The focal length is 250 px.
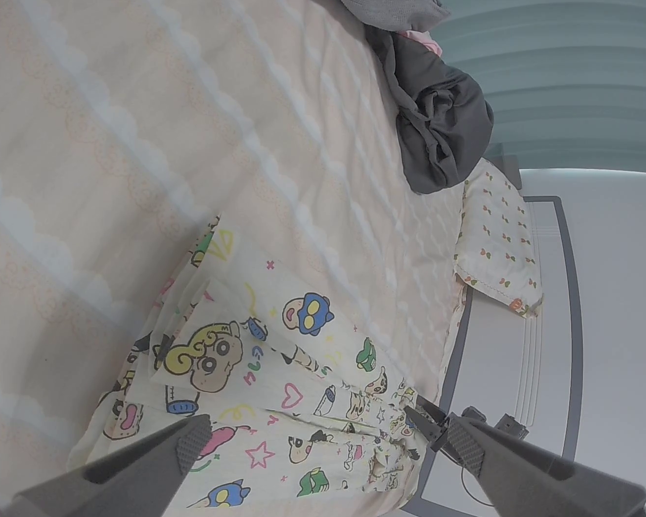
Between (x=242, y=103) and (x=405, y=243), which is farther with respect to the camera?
(x=405, y=243)

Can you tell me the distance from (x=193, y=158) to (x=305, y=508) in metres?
0.38

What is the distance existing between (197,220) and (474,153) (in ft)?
1.44

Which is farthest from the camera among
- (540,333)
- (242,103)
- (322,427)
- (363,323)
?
(540,333)

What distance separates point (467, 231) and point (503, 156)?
0.87 m

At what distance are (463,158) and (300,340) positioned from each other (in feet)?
1.29

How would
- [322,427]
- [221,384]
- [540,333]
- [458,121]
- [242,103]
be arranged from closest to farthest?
[221,384] < [242,103] < [322,427] < [458,121] < [540,333]

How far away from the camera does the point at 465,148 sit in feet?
1.23

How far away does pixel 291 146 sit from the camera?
22.6 centimetres

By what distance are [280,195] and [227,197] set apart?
50 mm

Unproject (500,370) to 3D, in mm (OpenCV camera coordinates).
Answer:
(597, 357, 681)

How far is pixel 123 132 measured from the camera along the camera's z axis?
12.1cm

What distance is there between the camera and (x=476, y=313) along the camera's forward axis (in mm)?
867

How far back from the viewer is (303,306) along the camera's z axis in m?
0.22

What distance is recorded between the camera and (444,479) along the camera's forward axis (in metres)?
0.53

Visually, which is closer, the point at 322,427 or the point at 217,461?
the point at 217,461

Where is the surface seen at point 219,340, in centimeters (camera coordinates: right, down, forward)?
(-6.0, 4.6, 13.5)

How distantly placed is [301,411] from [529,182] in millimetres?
1644

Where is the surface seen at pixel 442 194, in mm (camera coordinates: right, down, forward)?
(314, -176, 633)

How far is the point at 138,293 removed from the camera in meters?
0.13

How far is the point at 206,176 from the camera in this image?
0.16 metres

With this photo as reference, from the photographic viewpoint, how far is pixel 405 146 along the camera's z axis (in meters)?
0.43

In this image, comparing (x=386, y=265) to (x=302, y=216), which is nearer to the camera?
(x=302, y=216)
